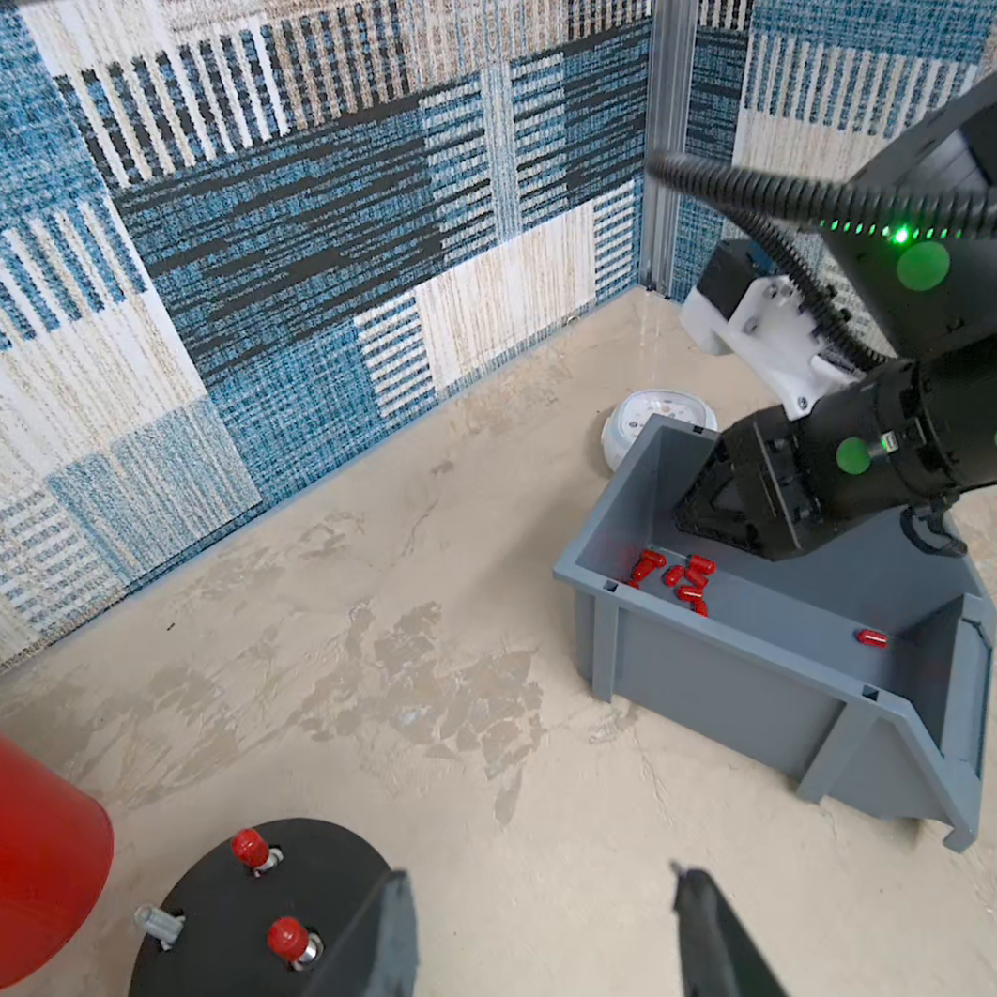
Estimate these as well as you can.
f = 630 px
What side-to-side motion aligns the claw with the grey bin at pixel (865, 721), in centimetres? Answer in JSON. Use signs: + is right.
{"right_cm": 15.5}
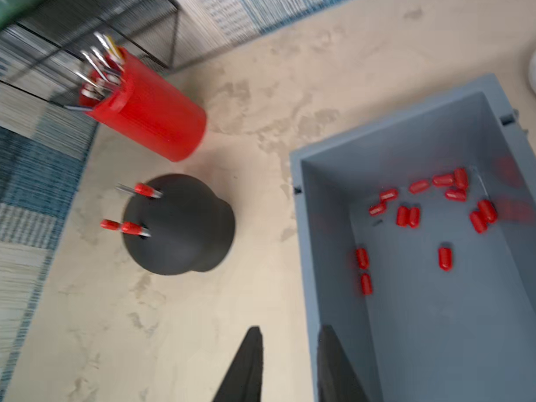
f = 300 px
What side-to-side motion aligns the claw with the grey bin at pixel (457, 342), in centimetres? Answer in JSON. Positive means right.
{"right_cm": 13.8}
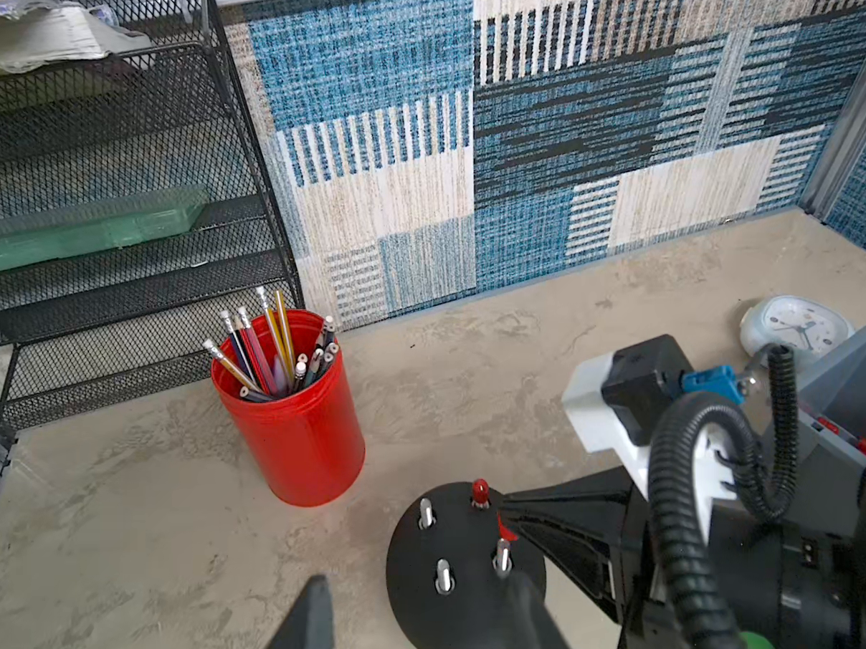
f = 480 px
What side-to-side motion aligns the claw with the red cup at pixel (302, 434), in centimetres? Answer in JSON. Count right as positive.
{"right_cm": -9.9}
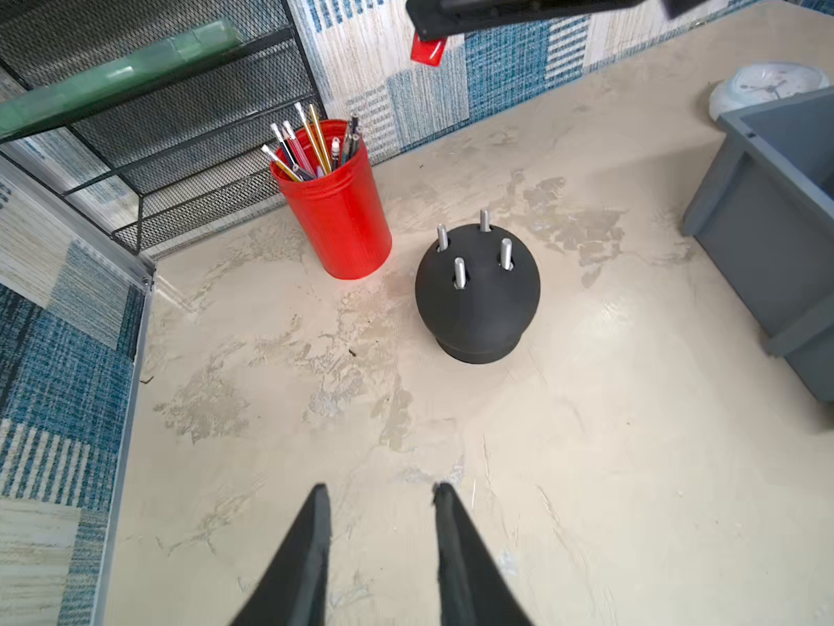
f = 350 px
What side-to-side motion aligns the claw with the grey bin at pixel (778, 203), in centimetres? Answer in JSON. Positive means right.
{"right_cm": 31.7}
